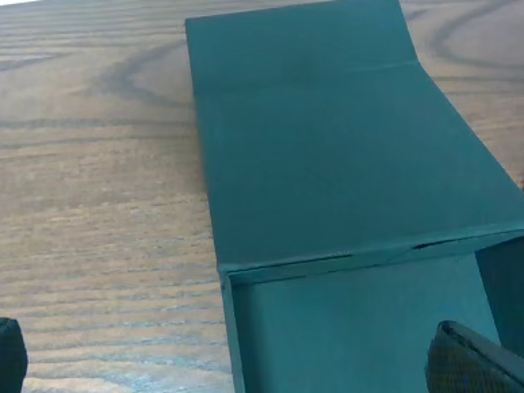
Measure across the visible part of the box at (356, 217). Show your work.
Real size ≈ 19.9 cm
Endpoints: (215, 237), (523, 194)
Apparent size = √((523 - 215)² + (237 - 194)²) = 311 px
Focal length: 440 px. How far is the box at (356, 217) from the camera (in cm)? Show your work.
Distance = focal length × real size / apparent size = 440 × 19.9 / 311 = 28.2 cm
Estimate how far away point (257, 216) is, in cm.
28.2
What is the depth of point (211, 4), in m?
0.414
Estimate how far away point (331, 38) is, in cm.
40.0
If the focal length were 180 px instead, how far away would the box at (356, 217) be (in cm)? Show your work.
Distance = focal length × real size / apparent size = 180 × 19.9 / 311 = 11.5 cm
